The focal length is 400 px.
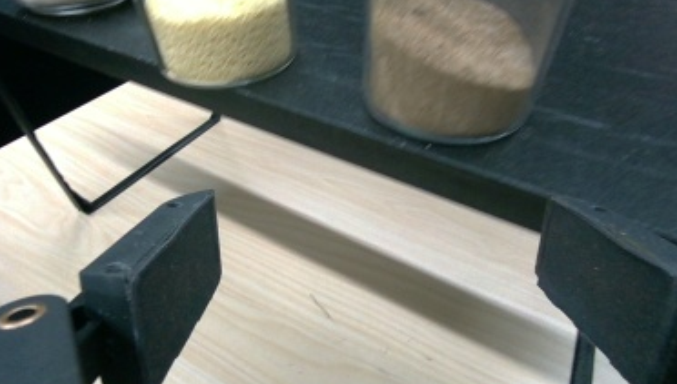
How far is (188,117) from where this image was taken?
20.78 inches

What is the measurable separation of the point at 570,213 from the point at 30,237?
46.2 cm

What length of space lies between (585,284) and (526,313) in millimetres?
272

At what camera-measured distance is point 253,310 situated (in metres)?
0.33

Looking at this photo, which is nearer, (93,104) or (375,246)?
(375,246)

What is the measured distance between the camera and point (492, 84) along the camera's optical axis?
115 millimetres

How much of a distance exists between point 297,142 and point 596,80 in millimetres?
120

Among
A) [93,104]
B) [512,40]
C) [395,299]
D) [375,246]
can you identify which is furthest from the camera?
[93,104]

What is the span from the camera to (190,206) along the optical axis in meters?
0.08

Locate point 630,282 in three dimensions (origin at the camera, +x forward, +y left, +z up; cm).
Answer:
(6.8, -5.1, -1.6)

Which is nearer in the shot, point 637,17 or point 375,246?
point 637,17

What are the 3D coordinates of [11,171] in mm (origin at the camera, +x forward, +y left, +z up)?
(453, 375, 23)

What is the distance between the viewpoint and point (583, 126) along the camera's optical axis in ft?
0.43

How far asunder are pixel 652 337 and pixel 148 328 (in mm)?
83

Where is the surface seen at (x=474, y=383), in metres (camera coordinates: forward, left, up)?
(0.282, -0.096, -0.136)

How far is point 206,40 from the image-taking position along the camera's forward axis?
0.14 m

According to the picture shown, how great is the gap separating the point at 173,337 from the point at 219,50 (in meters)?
0.10

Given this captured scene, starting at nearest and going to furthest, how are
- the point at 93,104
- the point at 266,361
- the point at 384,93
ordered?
the point at 384,93 < the point at 266,361 < the point at 93,104

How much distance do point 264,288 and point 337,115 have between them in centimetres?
23.6

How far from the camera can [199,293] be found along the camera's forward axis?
85 mm

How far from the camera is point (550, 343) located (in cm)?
30.1

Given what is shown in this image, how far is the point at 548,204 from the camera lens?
3.49 inches

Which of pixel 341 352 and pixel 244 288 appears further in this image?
pixel 244 288
